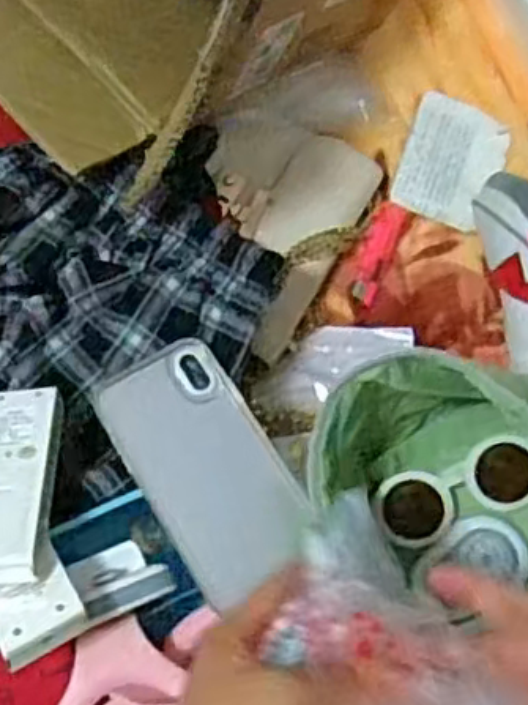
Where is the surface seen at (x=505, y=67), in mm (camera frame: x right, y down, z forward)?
(195, -231, 774)

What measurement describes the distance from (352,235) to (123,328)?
8.35 inches

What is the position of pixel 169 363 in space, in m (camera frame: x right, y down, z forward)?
(-0.058, 0.006, 0.591)

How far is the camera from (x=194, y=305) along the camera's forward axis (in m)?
0.60

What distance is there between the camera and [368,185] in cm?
73.0

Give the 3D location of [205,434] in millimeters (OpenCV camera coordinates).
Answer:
(-35, 48, 579)

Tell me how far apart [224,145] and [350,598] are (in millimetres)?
375

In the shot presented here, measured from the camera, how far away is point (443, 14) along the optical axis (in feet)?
2.62

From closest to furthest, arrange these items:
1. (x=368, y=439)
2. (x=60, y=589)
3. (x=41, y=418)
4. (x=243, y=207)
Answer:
(x=60, y=589), (x=41, y=418), (x=368, y=439), (x=243, y=207)

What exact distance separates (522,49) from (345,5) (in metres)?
0.18

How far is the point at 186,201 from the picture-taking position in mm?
631

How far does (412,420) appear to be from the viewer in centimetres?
62.7

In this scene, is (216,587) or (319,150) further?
(319,150)

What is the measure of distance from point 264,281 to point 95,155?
134 mm

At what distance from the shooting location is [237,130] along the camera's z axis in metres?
0.69

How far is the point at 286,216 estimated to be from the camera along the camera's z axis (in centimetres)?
70.3

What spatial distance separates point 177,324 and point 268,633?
0.775 feet

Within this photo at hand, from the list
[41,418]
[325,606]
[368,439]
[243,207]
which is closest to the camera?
[325,606]

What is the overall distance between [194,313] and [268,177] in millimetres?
149

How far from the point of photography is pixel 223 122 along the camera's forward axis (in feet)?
2.25

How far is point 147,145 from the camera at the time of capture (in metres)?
0.62

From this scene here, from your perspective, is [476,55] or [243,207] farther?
[476,55]

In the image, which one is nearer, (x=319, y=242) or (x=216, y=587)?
(x=216, y=587)
